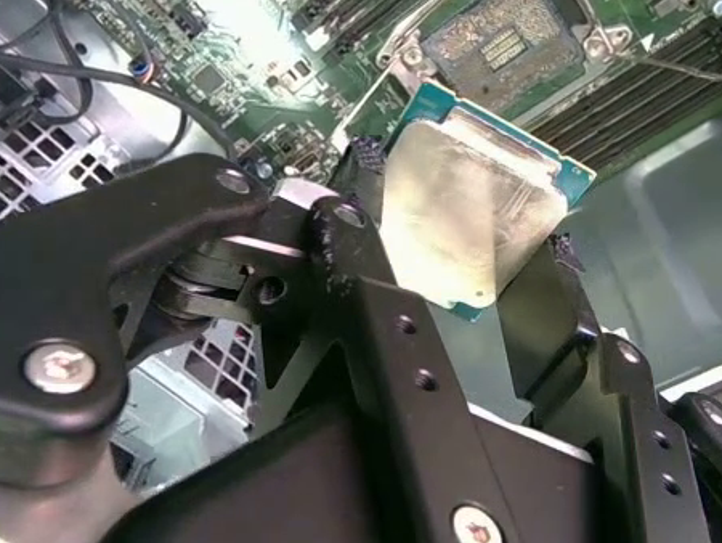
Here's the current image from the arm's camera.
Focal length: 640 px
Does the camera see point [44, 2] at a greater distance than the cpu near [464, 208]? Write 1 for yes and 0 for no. 1
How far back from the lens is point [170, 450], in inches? 13.8 in
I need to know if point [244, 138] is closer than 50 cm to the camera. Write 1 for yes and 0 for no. 1
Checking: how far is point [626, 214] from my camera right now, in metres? 0.299 m
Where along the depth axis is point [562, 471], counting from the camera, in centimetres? 8.4 cm
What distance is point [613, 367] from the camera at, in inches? 4.3 in
